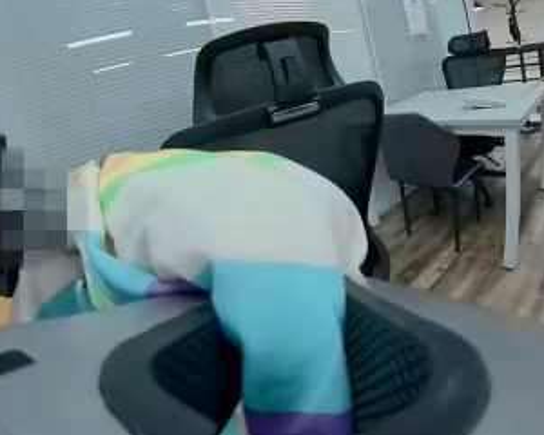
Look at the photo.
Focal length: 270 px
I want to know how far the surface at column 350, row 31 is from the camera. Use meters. 1.376m
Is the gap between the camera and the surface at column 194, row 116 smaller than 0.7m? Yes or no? Yes
